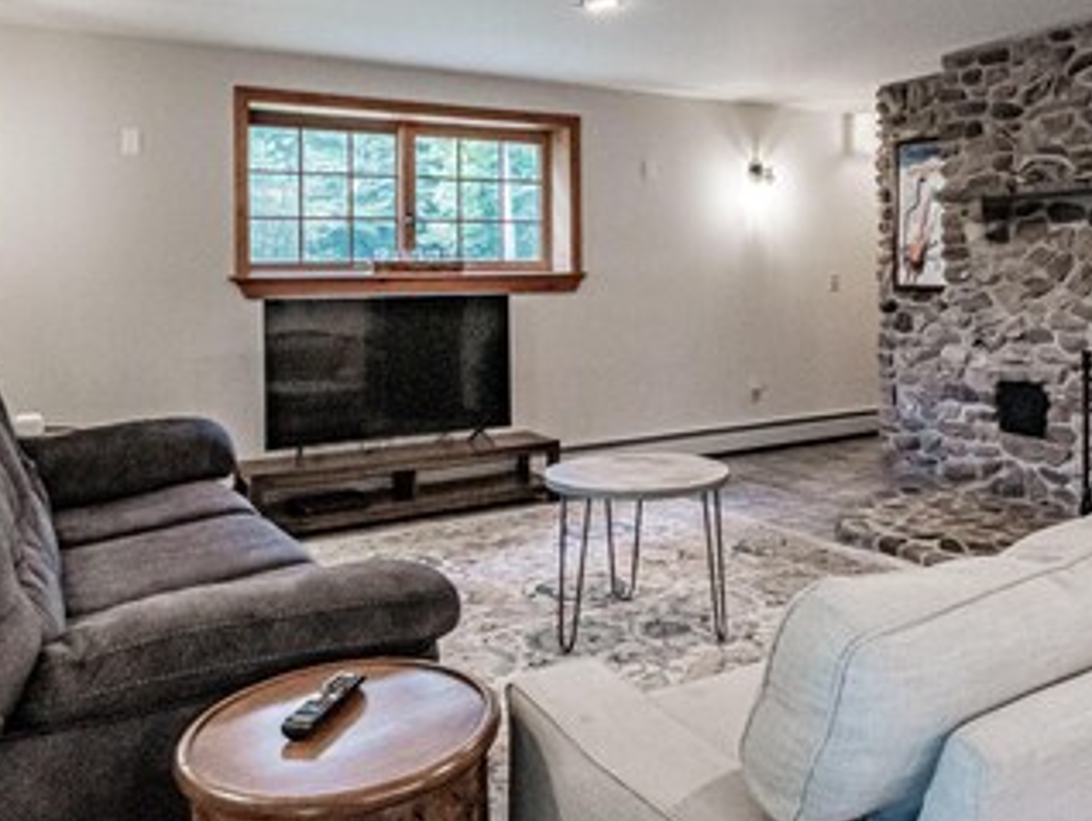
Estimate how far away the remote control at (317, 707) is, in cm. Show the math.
Edge pixels: (285, 739), (358, 672)
Physical size parallel to the image plane ≈ 14.6 cm
Apparent size = √((358 − 285)² + (739 − 672)²) = 99 px
Focal length ≈ 1050 px
Distance = focal length × physical size ÷ apparent size = 1050 × 14.6 ÷ 99 = 154.8 cm
